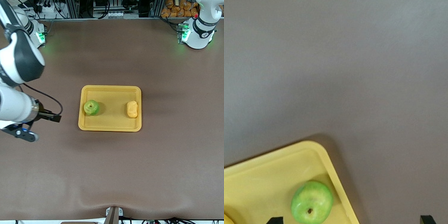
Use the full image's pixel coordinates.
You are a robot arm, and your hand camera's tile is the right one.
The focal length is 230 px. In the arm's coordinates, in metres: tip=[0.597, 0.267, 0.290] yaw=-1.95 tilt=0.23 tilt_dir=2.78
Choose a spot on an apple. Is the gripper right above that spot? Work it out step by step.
Apple: at (313, 202)
Going straight down, the gripper lands at: (359, 115)
Error right in the image ≈ -0.085 m
Error up in the image ≈ -0.145 m
Image right, in the arm's axes = (cos(yaw), sin(yaw)) = (cos(-1.95), sin(-1.95)) = (-0.370, -0.929)
Image up, in the arm's axes = (-sin(yaw), cos(yaw)) = (0.929, -0.370)
Move = error right · image right + error up · image up = -0.085 · (-0.370, -0.929) + (-0.145) · (0.929, -0.370) = (-0.103, 0.133) m
Goal = tip + move = (0.597, 0.267) + (-0.103, 0.133) = (0.494, 0.400) m
Distance to move = √((-0.103)² + 0.133²) = 0.168 m
Lined up (within 0.02 m)? 0.168 ≥ 0.02, so no
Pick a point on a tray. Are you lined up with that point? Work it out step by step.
Tray: at (253, 172)
Going straight down, the gripper lands at: (359, 115)
Error right in the image ≈ -0.213 m
Error up in the image ≈ -0.111 m
Image right, in the arm's axes = (cos(yaw), sin(yaw)) = (cos(-1.95), sin(-1.95)) = (-0.370, -0.929)
Image up, in the arm's axes = (-sin(yaw), cos(yaw)) = (0.929, -0.370)
Move = error right · image right + error up · image up = -0.213 · (-0.370, -0.929) + (-0.111) · (0.929, -0.370) = (-0.024, 0.239) m
Goal = tip + move = (0.597, 0.267) + (-0.024, 0.239) = (0.573, 0.506) m
Distance to move = √((-0.024)² + 0.239²) = 0.240 m
Lined up (within 0.02 m)? 0.240 ≥ 0.02, so no
